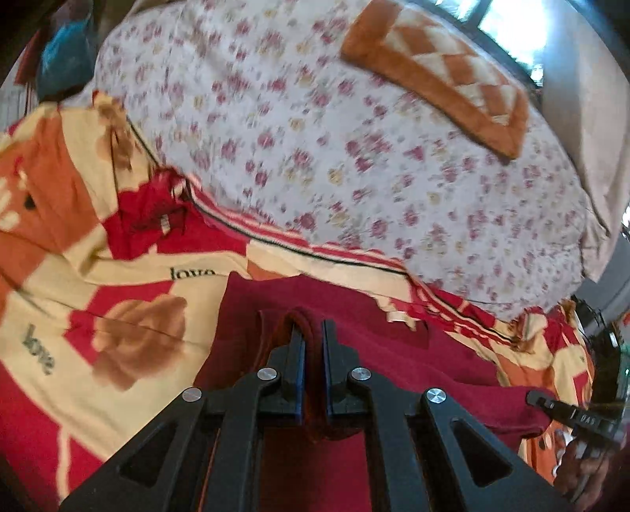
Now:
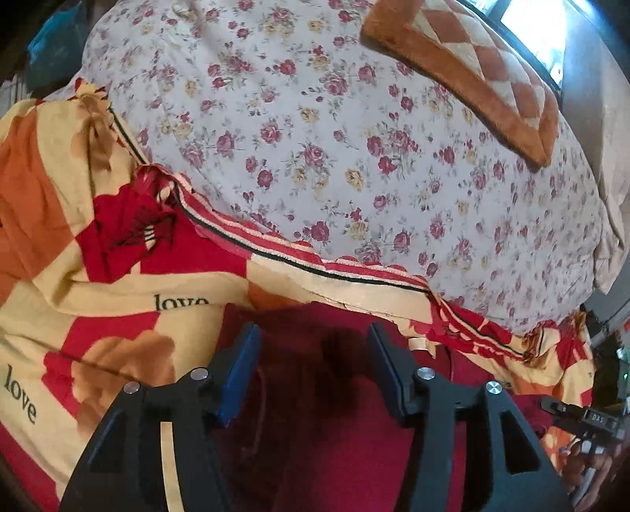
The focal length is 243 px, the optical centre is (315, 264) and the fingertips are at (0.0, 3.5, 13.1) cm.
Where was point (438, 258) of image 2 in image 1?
[414, 243]
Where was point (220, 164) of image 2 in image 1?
[224, 166]
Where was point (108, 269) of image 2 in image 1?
[129, 248]
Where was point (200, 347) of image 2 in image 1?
[207, 306]
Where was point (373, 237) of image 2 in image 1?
[353, 225]
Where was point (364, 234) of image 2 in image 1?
[345, 223]
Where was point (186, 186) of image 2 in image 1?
[196, 185]
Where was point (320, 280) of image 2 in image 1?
[308, 261]
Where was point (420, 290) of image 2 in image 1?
[398, 273]
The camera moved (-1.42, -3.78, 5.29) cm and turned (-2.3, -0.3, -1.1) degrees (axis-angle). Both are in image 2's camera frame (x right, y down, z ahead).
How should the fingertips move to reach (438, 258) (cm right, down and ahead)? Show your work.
Same point in image 1: (414, 243)
Lens distortion: too large to triangulate
Estimated depth ≈ 32.3 cm
Right of the camera ≈ 17.9 cm
Down from the camera ≈ -0.8 cm
From the fingertips = (right, down, depth) - fingertips = (17.9, -0.8, 32.3) - (0.0, 3.5, 13.1) = (17.9, -4.3, 19.2) cm
Would closing now pinch that exact spot? no
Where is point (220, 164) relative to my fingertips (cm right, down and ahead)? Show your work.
Same point in image 1: (224, 166)
Lens distortion: too large to triangulate
Estimated depth ≈ 26.5 cm
Right of the camera ≈ -11.7 cm
Down from the camera ≈ -12.2 cm
From the fingertips = (right, down, depth) - fingertips = (-11.7, -12.2, 26.5) - (0.0, 3.5, 13.1) = (-11.7, -15.7, 13.4) cm
Would closing now pinch that exact spot? no
